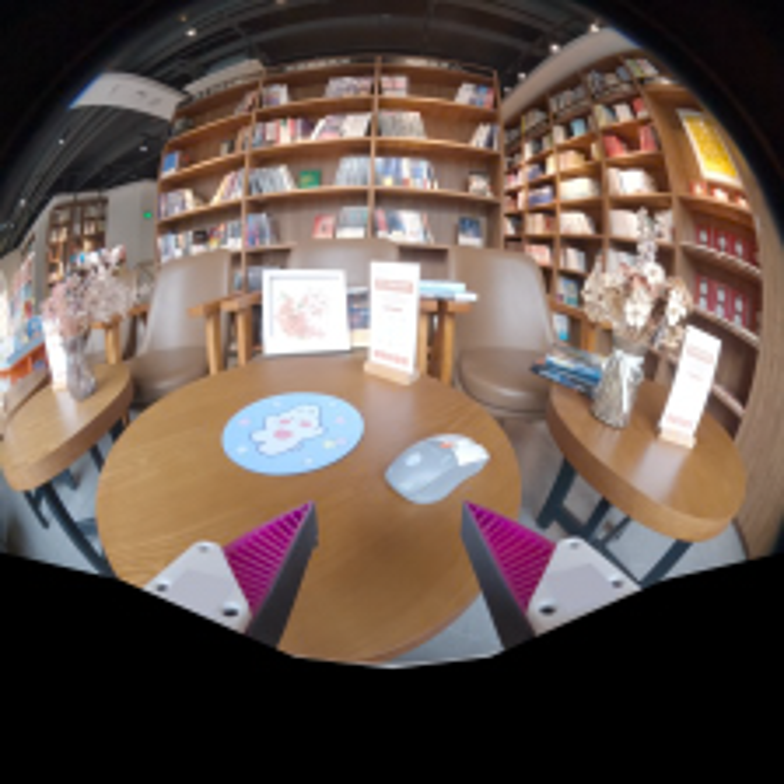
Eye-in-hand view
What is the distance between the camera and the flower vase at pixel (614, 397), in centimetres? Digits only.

42.3

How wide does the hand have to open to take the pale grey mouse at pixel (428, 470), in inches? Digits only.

2.6

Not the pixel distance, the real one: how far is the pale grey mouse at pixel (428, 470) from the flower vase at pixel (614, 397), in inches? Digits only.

14.4

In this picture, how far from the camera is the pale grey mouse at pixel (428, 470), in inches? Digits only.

12.3

